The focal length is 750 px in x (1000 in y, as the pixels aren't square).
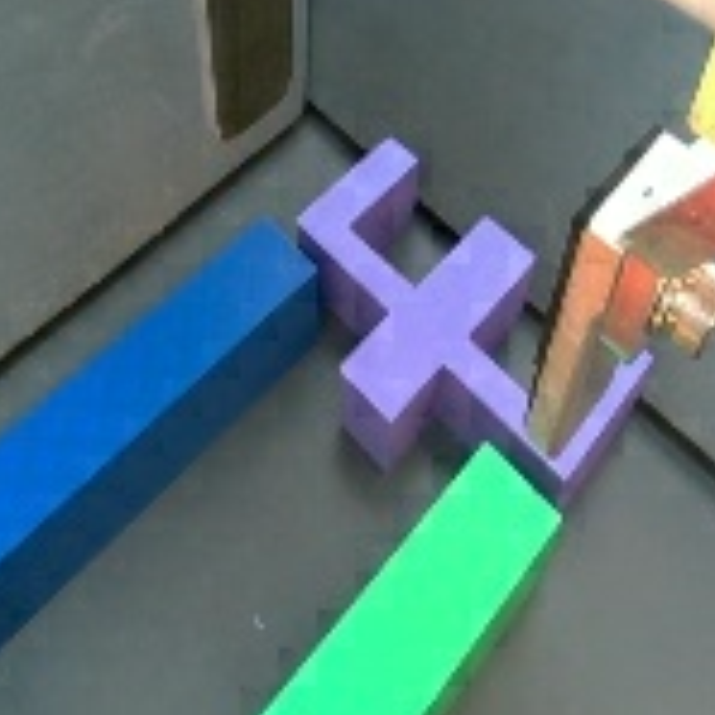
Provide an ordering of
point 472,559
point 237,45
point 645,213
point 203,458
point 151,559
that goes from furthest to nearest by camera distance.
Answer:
point 203,458 > point 151,559 > point 472,559 > point 237,45 > point 645,213

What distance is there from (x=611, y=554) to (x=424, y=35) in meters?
0.205

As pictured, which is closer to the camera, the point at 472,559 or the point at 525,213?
the point at 472,559

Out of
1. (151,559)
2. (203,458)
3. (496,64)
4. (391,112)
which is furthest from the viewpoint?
(391,112)

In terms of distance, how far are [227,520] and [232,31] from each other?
206 mm

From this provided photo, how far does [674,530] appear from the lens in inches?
12.49

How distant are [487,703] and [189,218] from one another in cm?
23.9

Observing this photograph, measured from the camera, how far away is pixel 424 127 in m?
0.388

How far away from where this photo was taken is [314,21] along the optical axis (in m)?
0.423

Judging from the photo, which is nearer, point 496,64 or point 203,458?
point 203,458

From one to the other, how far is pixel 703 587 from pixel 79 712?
0.814ft

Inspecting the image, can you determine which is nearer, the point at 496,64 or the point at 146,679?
the point at 146,679

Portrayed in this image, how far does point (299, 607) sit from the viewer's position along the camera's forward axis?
29.7 centimetres

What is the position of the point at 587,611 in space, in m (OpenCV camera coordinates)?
(0.092, 0.076, 0.299)

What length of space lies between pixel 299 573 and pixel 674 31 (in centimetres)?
22.0

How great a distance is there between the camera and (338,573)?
30.4cm

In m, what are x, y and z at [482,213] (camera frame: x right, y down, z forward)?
(0.062, -0.054, 0.378)

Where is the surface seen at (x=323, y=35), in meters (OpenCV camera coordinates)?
(-0.019, -0.134, 0.421)

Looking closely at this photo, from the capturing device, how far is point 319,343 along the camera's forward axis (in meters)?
0.361

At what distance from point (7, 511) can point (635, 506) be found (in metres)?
0.253

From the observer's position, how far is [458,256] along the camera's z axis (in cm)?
34.7

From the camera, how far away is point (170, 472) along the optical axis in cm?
31.9

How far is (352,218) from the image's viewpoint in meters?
0.358
